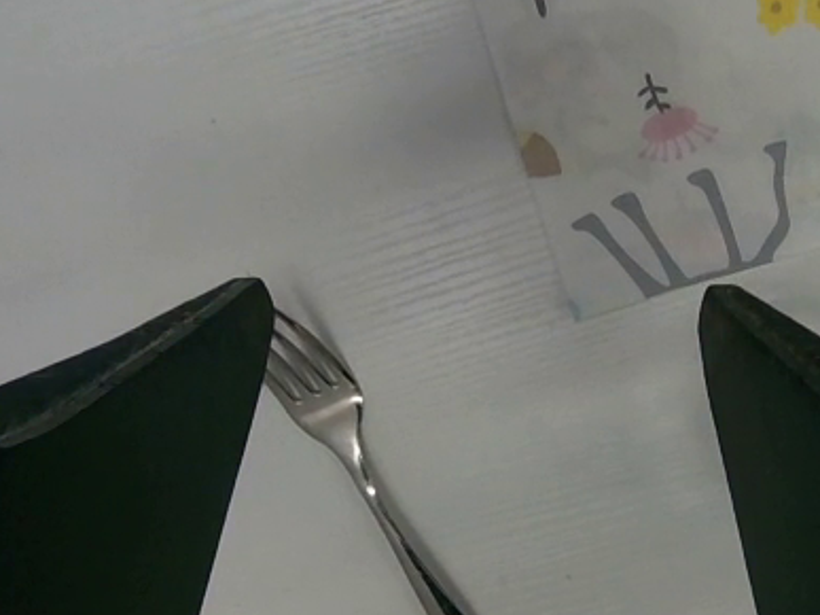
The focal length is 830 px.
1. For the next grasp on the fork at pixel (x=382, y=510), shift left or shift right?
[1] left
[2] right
1
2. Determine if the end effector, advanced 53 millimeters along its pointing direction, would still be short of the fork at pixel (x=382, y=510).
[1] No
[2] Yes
1
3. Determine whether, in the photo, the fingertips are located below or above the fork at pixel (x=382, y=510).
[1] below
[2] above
2
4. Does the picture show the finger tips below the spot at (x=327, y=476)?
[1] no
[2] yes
1
